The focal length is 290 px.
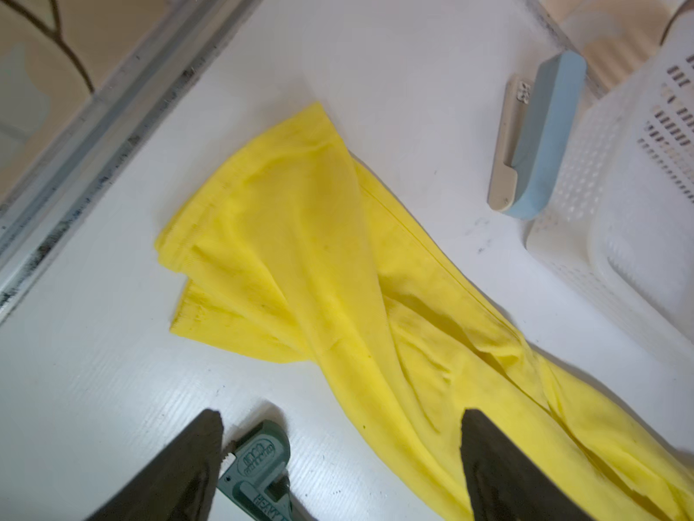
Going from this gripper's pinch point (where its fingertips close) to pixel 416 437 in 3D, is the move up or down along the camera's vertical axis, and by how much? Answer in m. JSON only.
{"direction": "down", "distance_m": 0.101}

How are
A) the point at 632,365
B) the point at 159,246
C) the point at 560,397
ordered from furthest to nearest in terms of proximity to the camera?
the point at 632,365, the point at 560,397, the point at 159,246

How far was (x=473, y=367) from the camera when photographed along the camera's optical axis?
0.28 m

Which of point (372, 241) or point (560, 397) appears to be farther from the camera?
point (560, 397)

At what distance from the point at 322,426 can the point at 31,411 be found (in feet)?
0.73

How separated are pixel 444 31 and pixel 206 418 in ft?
1.28

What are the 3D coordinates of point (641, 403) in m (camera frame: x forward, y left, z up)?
(0.399, -0.400, -0.181)

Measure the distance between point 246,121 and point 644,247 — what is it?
0.53 m

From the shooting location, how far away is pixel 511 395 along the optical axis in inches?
11.39

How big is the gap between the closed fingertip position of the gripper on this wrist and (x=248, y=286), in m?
0.17

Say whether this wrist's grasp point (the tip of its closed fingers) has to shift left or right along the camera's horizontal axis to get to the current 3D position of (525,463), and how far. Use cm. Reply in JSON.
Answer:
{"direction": "right", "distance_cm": 4.5}

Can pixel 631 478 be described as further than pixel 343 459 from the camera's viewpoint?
Yes

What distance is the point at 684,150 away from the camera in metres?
0.36

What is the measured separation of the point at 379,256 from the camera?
291mm

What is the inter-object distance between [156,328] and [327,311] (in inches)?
5.54

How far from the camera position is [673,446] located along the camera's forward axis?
41.6 cm

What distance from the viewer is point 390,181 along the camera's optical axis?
0.30 m

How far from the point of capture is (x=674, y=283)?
1.374 ft

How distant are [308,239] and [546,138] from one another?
0.25m

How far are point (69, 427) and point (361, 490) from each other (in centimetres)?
25.2

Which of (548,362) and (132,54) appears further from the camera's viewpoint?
(548,362)

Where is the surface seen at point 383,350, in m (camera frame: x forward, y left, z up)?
(0.248, -0.031, -0.072)

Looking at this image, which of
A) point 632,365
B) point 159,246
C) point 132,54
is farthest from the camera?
point 632,365

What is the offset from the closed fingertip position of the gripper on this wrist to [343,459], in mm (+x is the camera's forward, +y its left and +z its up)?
(186, 1, -128)

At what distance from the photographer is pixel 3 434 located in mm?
207

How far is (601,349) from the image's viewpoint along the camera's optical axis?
0.38 m

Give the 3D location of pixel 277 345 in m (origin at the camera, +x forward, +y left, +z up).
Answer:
(0.261, 0.063, -0.071)
